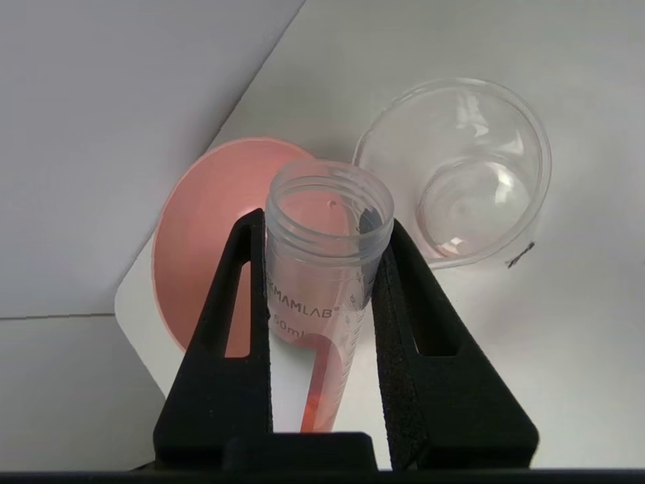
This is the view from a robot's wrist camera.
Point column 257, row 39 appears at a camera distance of 34 centimetres.
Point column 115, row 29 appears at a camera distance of 26 centimetres.
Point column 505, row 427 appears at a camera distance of 7 centimetres.
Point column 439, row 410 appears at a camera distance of 7 centimetres.
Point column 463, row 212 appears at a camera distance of 29 centimetres.
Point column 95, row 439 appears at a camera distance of 58 centimetres.
